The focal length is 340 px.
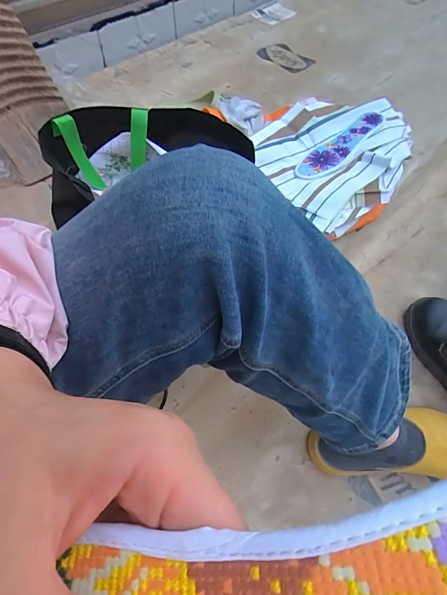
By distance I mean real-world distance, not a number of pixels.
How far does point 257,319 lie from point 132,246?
0.098 metres

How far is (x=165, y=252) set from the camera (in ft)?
0.663

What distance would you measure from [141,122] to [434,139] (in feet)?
2.584

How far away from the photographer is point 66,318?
0.231 meters

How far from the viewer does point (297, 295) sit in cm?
25.3

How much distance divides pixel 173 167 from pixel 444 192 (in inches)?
38.64

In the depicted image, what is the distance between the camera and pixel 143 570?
0.094 meters

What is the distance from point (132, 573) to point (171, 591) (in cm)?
1.3

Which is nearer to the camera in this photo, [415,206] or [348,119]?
[348,119]

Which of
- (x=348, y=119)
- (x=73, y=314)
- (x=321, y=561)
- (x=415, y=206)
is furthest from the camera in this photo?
(x=415, y=206)

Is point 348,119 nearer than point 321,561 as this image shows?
No

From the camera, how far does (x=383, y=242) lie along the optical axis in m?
0.777

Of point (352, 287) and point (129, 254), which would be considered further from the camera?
point (352, 287)

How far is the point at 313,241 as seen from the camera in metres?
0.256

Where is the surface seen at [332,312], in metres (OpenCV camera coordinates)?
(0.097, 0.013, 0.300)

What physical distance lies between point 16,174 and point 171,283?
24.77 inches

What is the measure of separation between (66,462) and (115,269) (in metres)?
0.131

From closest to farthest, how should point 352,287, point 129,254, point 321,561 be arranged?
point 321,561
point 129,254
point 352,287

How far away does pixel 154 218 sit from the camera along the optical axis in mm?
200

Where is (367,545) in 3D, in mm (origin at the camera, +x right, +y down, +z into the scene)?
(33, 57, 78)

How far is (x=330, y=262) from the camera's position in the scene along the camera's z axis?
0.273 metres

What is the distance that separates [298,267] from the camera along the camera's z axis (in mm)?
244

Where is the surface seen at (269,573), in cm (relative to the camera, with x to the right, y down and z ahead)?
(1.1, 6.8, 8.3)
